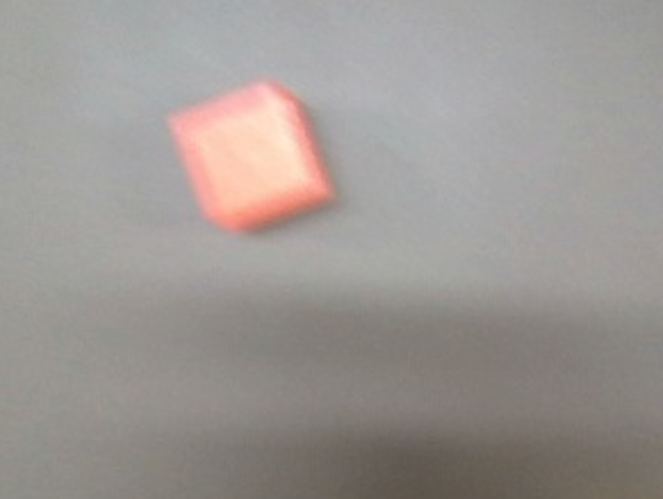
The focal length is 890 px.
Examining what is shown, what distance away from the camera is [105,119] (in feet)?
1.424

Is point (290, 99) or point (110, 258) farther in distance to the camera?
point (110, 258)

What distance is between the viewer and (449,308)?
43.6 centimetres

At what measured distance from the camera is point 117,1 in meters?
0.428

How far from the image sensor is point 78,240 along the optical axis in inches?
17.34

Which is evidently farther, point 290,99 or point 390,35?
point 390,35

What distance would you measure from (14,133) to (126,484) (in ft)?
0.604

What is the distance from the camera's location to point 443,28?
42.3 cm

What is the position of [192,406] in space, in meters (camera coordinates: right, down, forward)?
(-0.069, 0.079, 0.446)

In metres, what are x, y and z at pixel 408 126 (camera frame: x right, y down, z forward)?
(0.038, -0.060, 0.428)

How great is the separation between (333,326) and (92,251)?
0.125 m

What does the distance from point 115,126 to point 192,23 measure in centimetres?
6.3

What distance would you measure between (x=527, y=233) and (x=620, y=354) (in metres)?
0.077

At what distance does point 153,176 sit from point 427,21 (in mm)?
153

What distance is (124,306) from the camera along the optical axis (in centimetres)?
44.3

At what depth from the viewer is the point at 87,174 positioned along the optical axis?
17.21 inches

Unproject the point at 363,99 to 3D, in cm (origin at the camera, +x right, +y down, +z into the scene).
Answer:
(1.6, -7.3, 42.8)

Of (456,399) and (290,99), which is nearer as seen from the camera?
(290,99)

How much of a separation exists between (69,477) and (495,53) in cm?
30.0

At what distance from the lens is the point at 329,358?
1.447ft

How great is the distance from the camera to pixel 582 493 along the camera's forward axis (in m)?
0.443
